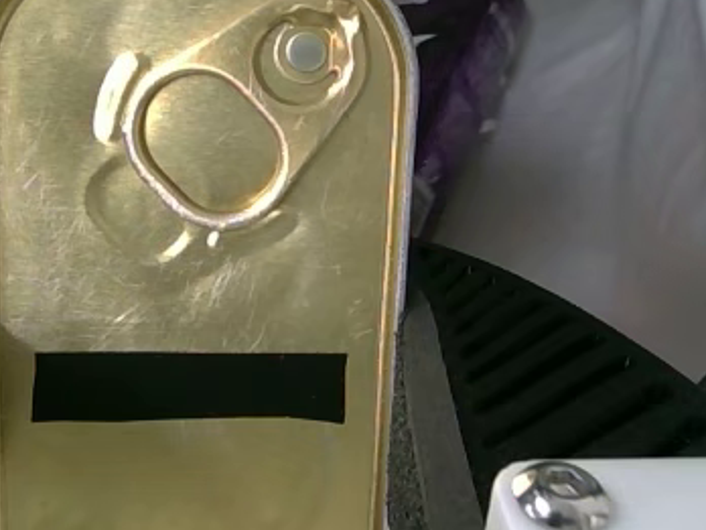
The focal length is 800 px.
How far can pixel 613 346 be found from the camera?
0.095 meters

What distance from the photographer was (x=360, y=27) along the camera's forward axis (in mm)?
96

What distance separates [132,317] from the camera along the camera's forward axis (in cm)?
9.7

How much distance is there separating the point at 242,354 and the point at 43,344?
2.5 centimetres

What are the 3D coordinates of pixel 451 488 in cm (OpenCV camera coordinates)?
(0.9, 2.0, 7.6)

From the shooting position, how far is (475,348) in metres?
0.094

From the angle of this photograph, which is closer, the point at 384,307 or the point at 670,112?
the point at 384,307

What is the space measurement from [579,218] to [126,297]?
0.842 feet

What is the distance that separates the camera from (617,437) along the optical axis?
82 millimetres

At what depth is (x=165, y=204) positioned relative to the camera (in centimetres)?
9.5

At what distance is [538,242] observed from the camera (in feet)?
1.045

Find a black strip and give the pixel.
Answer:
(193, 388)

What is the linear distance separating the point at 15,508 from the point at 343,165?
0.196ft

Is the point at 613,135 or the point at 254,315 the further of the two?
the point at 613,135

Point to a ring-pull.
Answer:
(327,110)

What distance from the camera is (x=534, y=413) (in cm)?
8.5

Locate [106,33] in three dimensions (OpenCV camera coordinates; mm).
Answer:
(-29, -28, 91)

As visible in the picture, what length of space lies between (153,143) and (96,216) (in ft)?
0.037
